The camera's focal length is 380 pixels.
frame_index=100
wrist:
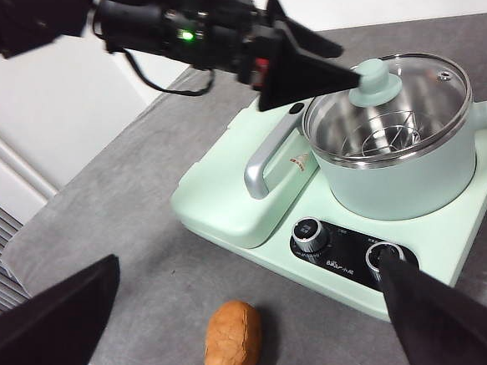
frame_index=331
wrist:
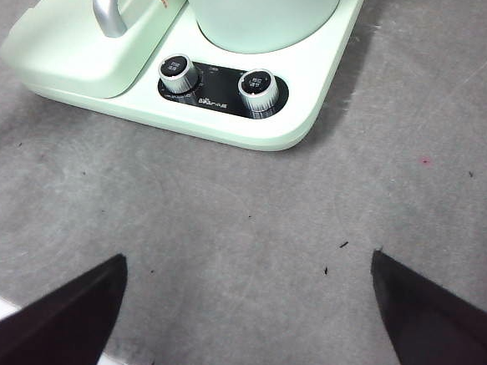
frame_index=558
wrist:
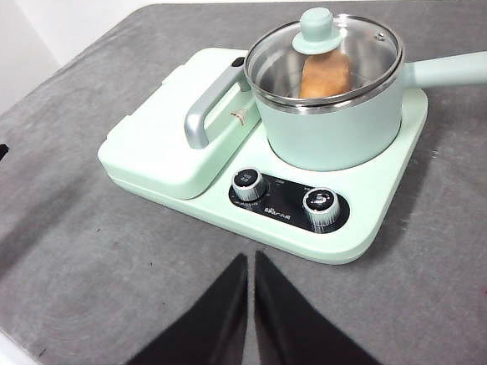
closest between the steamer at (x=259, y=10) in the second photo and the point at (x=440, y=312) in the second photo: point at (x=440, y=312) in the second photo
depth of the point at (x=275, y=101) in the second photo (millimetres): 333
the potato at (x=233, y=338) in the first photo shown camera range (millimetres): 385
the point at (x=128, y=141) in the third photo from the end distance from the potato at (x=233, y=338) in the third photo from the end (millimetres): 650
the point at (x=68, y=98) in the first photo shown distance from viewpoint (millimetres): 1516
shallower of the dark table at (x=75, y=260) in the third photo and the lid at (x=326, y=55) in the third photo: lid
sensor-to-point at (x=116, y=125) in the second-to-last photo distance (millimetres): 442
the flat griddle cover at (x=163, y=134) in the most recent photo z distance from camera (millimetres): 470
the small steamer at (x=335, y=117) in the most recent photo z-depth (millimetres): 345
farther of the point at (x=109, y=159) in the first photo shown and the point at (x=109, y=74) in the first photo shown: point at (x=109, y=74) in the first photo shown
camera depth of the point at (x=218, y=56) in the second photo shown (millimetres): 378
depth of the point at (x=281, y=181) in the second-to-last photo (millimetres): 360
